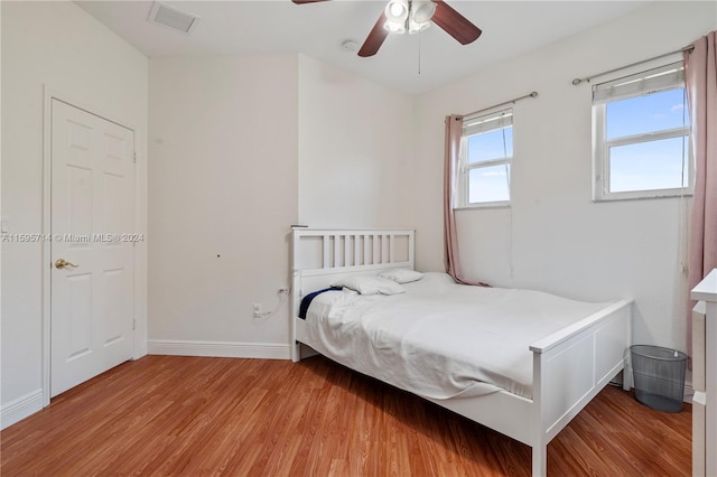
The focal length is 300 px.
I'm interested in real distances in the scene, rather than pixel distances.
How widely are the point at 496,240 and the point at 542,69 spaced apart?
1.58 meters

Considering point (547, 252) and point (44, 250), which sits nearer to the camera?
point (44, 250)

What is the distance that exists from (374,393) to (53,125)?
9.54ft

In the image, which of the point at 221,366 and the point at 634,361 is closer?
the point at 634,361

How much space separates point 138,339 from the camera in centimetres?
279

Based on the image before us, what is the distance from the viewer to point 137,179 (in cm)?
278

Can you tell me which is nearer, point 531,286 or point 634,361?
point 634,361

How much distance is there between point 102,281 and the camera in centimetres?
249

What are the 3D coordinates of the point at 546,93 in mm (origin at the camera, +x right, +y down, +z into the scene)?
(1671, -1292, 2705)

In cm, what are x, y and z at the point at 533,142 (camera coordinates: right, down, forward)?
(161, -88, 279)

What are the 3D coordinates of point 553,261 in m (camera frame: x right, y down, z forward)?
(1.71, 0.20, 2.66)

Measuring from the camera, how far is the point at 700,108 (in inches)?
77.3

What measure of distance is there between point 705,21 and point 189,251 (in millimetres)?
4261

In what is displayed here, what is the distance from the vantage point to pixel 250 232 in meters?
2.86

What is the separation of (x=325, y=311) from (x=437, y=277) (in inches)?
52.4

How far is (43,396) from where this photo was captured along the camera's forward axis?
6.53 ft

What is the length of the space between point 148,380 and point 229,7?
9.50 feet

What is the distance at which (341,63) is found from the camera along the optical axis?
120 inches

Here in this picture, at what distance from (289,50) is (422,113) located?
1.70m

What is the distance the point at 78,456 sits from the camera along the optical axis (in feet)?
5.06

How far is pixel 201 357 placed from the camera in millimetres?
2826
